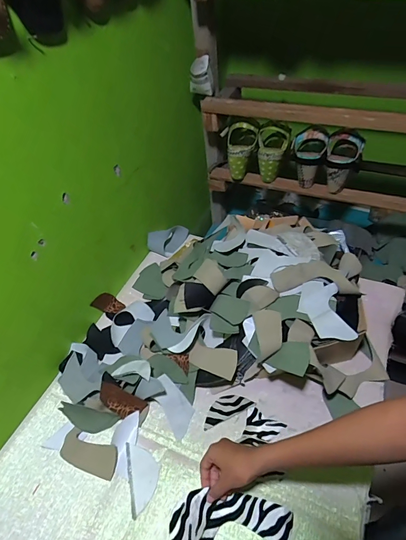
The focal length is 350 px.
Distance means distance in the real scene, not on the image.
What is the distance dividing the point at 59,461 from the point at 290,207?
1.048 metres

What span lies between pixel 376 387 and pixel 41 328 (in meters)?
0.667

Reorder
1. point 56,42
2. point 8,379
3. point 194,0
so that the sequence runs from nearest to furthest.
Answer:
point 56,42 < point 8,379 < point 194,0

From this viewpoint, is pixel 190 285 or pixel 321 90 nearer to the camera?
pixel 190 285

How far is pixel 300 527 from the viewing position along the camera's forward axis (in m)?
0.529

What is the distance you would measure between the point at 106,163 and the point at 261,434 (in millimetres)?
601

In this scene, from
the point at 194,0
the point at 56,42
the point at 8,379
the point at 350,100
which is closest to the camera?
the point at 56,42

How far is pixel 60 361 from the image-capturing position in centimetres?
74.6

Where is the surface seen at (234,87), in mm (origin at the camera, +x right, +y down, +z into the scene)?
(89, -512, 976)

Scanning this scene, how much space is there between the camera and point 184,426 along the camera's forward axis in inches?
25.16

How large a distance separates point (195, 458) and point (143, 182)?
62.8cm

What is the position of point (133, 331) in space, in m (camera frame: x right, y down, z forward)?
(-0.151, 0.135, 0.758)

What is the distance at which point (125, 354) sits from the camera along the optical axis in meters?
0.730

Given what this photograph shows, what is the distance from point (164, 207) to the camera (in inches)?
40.02

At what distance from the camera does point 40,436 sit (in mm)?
643

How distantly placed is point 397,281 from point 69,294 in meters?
0.852

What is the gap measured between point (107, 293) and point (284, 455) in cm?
52.8

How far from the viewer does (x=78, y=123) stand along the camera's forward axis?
626mm

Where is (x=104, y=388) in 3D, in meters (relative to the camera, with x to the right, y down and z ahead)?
(-0.181, 0.219, 0.640)

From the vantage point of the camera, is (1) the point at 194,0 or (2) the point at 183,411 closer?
(2) the point at 183,411

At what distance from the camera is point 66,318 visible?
0.746m

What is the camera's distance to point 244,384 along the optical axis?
68.0cm

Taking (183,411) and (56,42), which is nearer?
(56,42)
